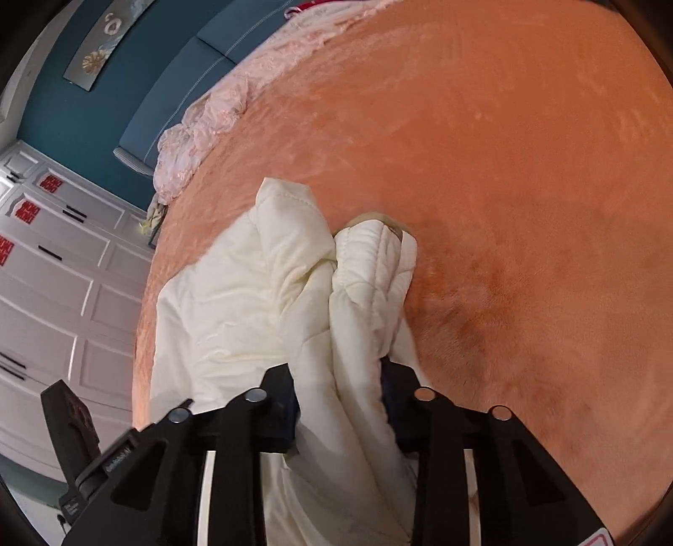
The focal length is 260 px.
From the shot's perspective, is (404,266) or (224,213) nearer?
(404,266)

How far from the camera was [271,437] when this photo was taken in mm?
65

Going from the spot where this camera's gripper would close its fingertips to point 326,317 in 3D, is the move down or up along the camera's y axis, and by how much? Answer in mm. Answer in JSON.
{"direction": "up", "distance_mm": 22}

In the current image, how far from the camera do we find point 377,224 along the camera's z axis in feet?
0.419

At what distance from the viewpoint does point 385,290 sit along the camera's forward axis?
0.380 ft

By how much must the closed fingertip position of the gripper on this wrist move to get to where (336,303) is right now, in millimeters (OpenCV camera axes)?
(-2, -28, -22)

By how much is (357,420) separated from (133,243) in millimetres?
2080

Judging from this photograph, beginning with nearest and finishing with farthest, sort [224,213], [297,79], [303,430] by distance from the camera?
[303,430] → [224,213] → [297,79]

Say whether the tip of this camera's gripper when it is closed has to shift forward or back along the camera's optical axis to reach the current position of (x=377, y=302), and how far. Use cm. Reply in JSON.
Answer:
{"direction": "back", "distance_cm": 1.9}

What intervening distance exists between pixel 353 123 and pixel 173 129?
1408 mm

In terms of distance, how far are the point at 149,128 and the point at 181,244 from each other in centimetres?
128.0

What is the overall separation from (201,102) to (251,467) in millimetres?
1553

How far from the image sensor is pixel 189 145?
102.3 cm

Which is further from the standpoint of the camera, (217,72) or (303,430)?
(217,72)

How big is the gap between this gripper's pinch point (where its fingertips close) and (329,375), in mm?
40

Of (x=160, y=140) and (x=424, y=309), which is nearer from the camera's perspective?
(x=424, y=309)

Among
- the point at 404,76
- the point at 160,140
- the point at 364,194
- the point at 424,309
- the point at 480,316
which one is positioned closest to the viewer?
the point at 480,316

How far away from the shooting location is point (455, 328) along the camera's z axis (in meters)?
0.135

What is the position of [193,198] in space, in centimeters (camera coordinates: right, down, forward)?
(-52.0, -30.2, 79.8)

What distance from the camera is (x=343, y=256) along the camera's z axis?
12.6 centimetres

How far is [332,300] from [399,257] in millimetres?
43

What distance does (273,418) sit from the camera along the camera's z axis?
7.2cm

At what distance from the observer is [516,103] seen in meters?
0.151

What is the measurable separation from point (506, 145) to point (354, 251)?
0.152 meters

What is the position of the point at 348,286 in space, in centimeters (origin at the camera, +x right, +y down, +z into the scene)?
(0.4, 0.2, 11.3)

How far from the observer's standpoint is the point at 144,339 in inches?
23.41

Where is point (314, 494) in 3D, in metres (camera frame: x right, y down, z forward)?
(-0.008, 0.069, 0.065)
